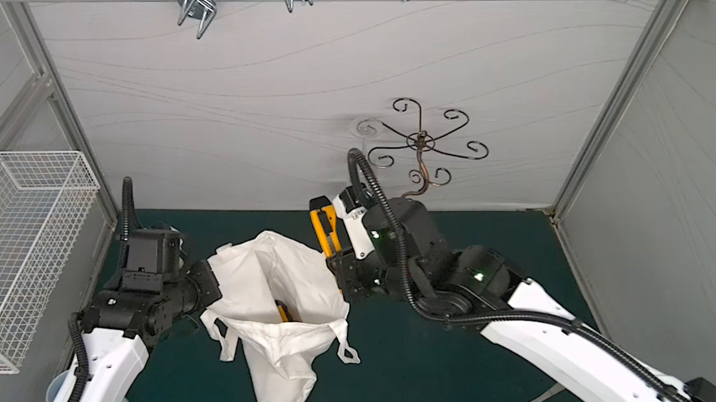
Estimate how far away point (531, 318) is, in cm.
45.0
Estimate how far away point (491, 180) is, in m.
1.20
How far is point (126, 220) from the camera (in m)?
0.59
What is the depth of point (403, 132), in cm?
94.2
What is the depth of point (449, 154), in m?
0.91
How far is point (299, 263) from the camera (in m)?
0.82
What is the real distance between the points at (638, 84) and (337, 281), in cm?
82.0
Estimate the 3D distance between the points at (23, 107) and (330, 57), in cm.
58.9
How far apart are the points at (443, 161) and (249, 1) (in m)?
0.47
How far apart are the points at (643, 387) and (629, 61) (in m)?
0.81
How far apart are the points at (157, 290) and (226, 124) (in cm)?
61.1
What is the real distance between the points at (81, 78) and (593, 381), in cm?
104.8
